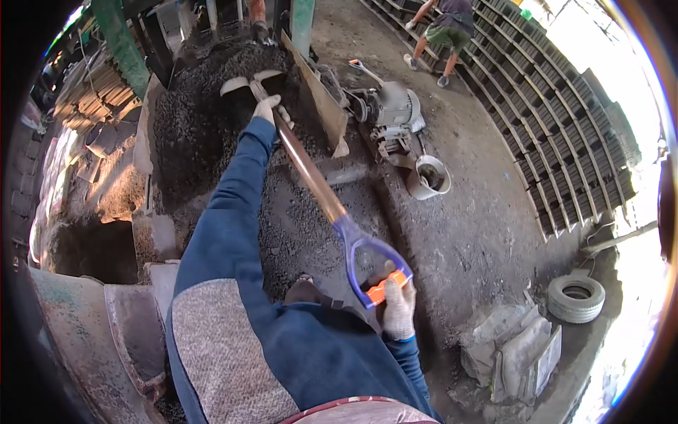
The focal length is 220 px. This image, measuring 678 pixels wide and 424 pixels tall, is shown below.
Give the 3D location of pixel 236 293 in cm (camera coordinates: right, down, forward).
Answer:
(-9.8, 7.8, 17.1)

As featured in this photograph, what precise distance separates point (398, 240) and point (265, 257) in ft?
2.72

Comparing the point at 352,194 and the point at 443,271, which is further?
the point at 352,194

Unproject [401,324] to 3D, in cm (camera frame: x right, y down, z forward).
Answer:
(11.1, 21.9, 35.5)

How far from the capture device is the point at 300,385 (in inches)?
4.95

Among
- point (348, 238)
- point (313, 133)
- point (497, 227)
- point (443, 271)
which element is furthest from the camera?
point (497, 227)

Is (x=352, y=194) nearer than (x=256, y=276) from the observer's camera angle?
No

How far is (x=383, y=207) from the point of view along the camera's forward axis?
1.44 metres

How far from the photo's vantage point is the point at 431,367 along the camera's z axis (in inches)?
43.15

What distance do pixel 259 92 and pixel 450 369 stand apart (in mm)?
1780

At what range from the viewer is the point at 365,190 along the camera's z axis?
1.51 meters

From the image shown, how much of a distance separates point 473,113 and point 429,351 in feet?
7.06

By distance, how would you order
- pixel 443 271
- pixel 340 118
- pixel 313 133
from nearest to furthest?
pixel 340 118 < pixel 313 133 < pixel 443 271

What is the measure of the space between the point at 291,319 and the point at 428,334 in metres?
1.29

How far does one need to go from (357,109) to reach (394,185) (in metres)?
0.52

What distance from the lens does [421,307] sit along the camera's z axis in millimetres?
1187

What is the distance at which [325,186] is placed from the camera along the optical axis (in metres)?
0.44

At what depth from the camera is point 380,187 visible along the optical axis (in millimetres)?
1400

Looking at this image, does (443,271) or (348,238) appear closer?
(348,238)

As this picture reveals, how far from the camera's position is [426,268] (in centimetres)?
120.3

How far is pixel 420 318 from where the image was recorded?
118.6cm

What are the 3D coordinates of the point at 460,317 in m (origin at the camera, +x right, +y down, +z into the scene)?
(0.738, 0.688, 1.094)

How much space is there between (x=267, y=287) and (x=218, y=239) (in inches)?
42.50
